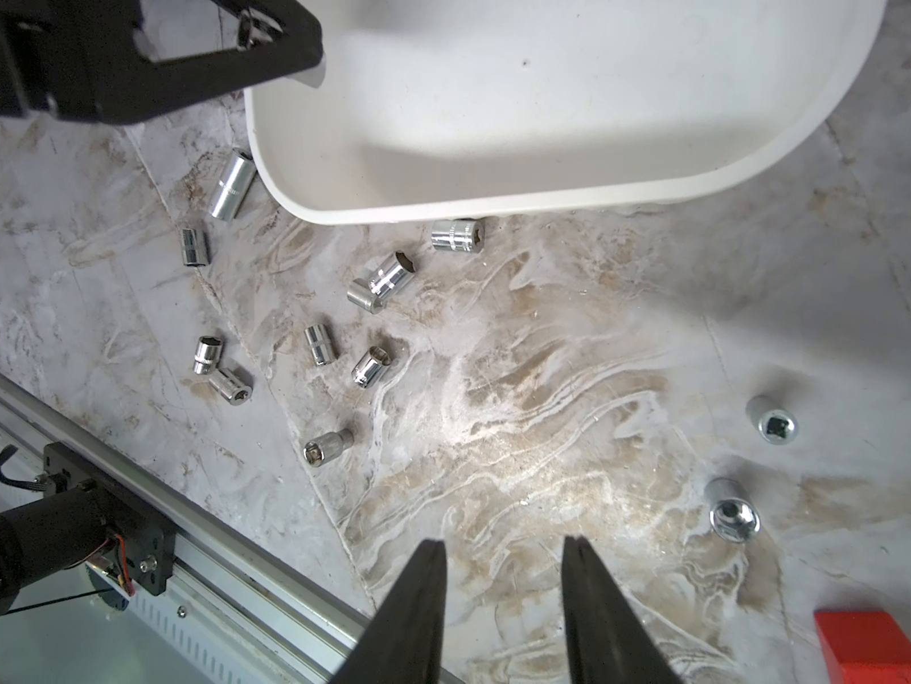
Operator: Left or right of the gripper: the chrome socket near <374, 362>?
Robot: Left.
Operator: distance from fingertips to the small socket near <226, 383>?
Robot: About 285mm.
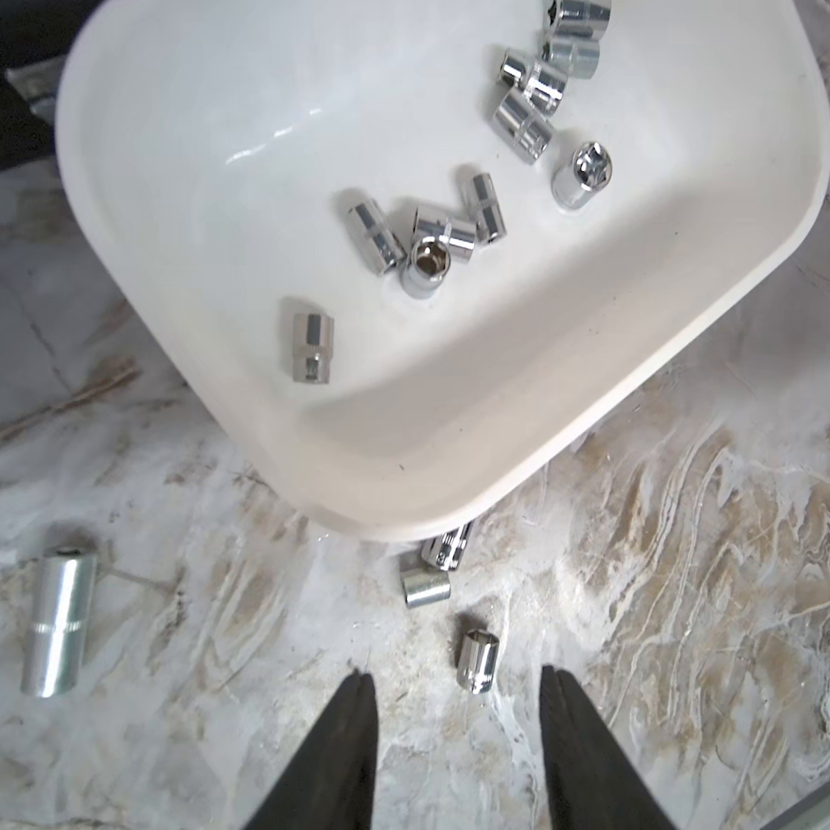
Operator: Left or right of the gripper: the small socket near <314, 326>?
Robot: Left.
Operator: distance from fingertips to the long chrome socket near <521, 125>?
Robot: About 205mm.
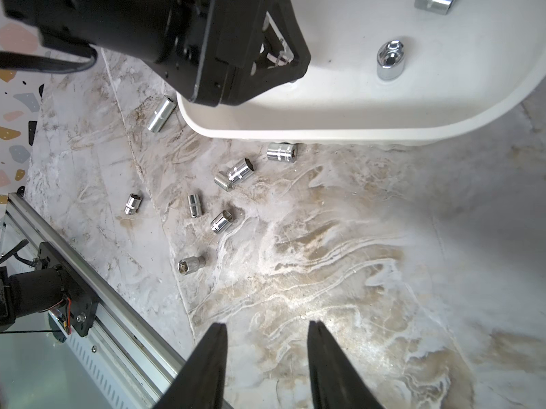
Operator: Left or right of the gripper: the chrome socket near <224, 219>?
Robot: Left.
